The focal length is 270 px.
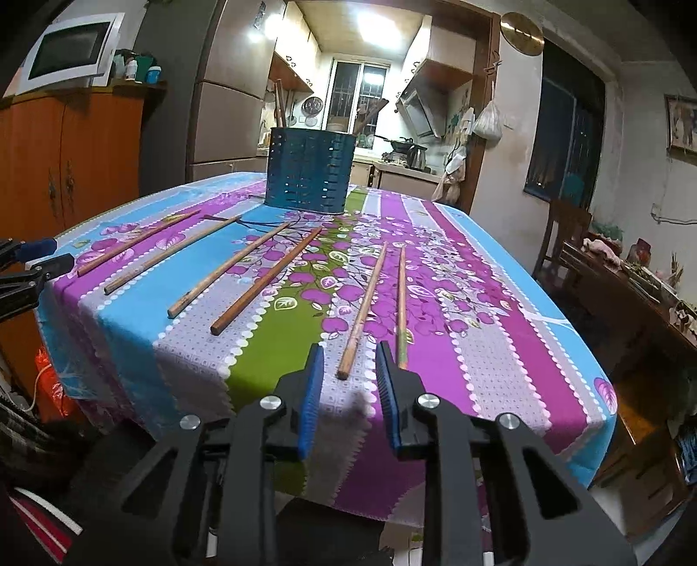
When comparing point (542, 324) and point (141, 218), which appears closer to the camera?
point (542, 324)

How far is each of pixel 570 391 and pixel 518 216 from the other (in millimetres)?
1736

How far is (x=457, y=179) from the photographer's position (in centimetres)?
146.9

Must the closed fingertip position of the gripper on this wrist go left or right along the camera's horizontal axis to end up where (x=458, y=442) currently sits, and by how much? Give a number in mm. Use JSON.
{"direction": "right", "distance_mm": 28}

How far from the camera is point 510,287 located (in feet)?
0.990

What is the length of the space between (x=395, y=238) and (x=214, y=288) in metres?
0.264

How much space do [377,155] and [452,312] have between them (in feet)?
11.565

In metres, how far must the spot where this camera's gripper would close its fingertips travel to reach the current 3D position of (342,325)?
0.060

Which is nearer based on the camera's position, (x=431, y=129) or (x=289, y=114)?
(x=431, y=129)

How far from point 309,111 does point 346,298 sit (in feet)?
12.128

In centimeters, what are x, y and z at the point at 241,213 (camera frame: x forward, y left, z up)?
(38.3, 17.0, 11.6)

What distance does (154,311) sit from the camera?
0.521 feet

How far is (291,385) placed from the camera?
8.9cm

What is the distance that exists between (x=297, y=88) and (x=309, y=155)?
3.279 m

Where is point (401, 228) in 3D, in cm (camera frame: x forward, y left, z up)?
(44.0, -8.6, 10.1)

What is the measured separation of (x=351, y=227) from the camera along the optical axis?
0.395 metres

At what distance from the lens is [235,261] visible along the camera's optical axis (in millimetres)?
241

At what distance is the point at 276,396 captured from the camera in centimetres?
8.3

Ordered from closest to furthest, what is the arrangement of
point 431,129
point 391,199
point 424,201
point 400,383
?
point 400,383, point 391,199, point 424,201, point 431,129

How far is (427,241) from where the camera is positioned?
0.398m

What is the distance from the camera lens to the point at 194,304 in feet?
0.579

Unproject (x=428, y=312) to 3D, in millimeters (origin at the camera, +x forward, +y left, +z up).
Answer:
(220, -66, -21)

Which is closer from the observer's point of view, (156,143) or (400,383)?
(400,383)

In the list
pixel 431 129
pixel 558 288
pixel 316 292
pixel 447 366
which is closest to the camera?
pixel 447 366

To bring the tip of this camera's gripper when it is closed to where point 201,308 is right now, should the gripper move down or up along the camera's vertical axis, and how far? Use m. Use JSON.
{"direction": "up", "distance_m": 0.021}

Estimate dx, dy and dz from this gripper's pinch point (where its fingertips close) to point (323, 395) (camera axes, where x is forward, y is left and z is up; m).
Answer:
(0.003, 0.015, -0.020)

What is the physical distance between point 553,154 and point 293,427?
2.157 meters
